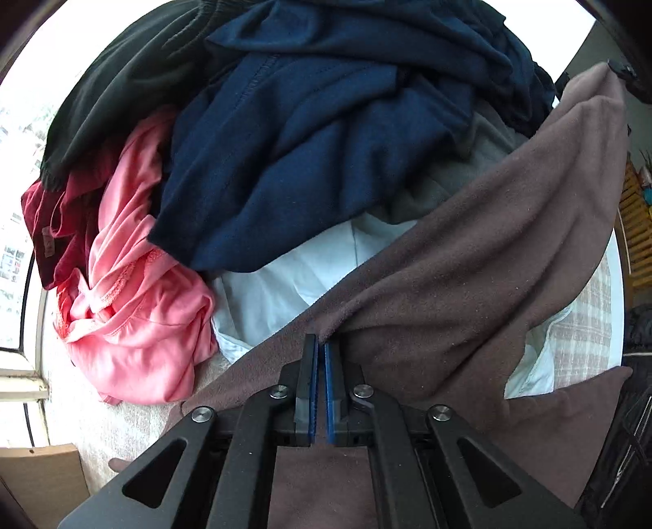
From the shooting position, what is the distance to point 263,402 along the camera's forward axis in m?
0.07

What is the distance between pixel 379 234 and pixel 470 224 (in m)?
0.05

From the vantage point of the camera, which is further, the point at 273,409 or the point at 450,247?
the point at 450,247

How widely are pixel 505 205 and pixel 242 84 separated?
0.15 m

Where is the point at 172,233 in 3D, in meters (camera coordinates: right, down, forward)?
(-0.081, -0.022, 0.116)

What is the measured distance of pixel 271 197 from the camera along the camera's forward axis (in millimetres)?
111

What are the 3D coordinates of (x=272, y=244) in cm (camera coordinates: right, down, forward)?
(-2.5, -1.5, 12.0)

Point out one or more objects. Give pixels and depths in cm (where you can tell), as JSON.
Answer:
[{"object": "brown fleece garment", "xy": [469, 277], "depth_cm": 9.9}, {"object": "white shirt", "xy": [277, 293]}]

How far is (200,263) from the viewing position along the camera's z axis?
0.418 ft

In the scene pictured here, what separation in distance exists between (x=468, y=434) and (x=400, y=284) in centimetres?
6.6

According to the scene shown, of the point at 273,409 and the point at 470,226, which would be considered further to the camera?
the point at 470,226

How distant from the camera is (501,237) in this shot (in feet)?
0.30

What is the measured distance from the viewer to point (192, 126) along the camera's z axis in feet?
0.37

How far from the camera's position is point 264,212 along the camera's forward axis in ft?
0.37

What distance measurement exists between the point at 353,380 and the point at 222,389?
0.07 meters

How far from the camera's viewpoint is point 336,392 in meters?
0.07

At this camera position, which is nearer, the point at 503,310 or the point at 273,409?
the point at 273,409

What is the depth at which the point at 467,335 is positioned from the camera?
0.340 feet
